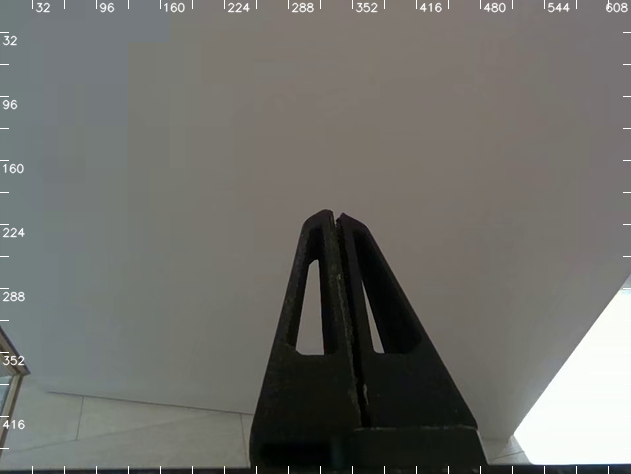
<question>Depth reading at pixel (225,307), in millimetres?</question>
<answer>approx. 653 millimeters</answer>
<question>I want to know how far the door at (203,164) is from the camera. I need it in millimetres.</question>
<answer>approx. 493 millimeters</answer>
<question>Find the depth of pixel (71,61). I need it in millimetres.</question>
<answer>approx. 423 millimeters</answer>
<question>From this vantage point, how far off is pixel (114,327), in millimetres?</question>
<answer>approx. 707 millimeters</answer>
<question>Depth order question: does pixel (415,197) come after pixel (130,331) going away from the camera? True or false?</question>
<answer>false</answer>
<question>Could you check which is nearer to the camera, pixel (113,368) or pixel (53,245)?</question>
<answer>pixel (53,245)</answer>
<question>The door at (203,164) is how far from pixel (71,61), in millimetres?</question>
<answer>approx. 165 millimeters</answer>
